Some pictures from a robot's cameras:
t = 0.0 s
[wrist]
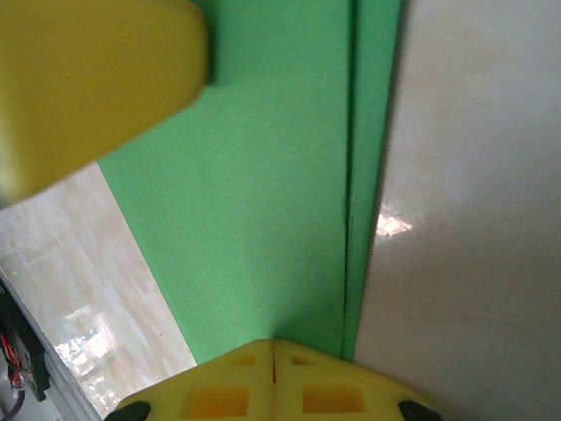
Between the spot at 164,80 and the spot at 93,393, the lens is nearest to the spot at 164,80.
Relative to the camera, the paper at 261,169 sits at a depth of 7.9 cm.
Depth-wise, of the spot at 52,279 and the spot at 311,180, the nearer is the spot at 311,180.
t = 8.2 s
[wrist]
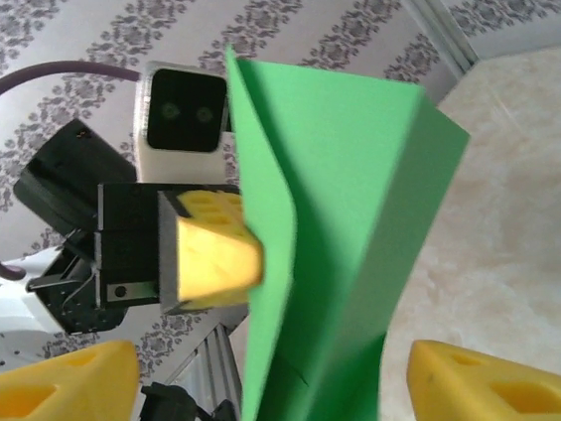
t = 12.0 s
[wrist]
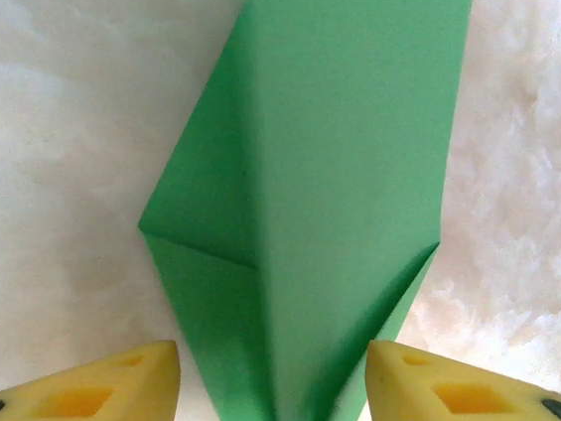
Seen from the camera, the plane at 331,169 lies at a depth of 11.1 cm.
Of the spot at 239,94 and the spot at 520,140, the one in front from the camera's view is the spot at 239,94.
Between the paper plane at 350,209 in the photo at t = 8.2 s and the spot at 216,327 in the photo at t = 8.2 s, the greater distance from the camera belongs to the spot at 216,327 in the photo at t = 8.2 s.
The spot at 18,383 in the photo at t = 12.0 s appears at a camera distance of 8.3 cm.
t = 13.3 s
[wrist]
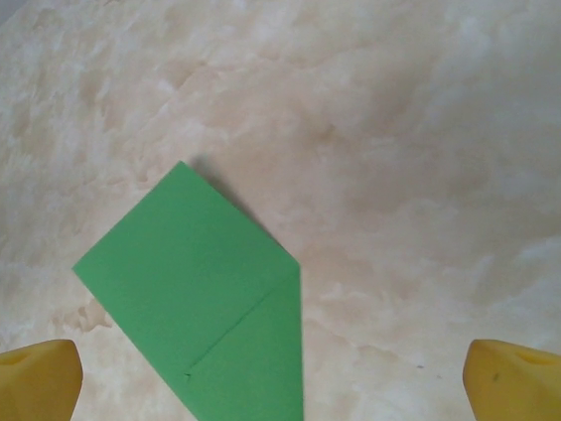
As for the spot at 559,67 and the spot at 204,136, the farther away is the spot at 204,136.
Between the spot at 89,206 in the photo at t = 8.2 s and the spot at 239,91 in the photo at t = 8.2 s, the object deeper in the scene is the spot at 89,206 in the photo at t = 8.2 s.
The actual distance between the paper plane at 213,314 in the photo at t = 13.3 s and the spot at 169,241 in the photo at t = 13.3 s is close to 5.3 cm.
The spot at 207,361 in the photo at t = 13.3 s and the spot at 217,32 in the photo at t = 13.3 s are 23.1 cm apart.
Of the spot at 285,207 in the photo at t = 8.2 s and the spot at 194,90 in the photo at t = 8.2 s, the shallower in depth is the spot at 285,207 in the photo at t = 8.2 s.
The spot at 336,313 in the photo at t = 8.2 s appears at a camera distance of 11.9 cm.
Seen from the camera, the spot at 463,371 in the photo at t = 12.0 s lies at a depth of 7.4 cm.
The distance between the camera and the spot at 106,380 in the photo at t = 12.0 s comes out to 7.0 cm.
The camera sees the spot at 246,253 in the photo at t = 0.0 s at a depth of 9.0 cm.
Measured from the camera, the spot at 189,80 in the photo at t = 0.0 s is 6.7 cm away.
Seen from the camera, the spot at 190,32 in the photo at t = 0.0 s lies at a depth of 6.3 cm.
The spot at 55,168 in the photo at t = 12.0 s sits 8.0 cm from the camera.
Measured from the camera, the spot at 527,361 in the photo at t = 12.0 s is 20.4 cm away.
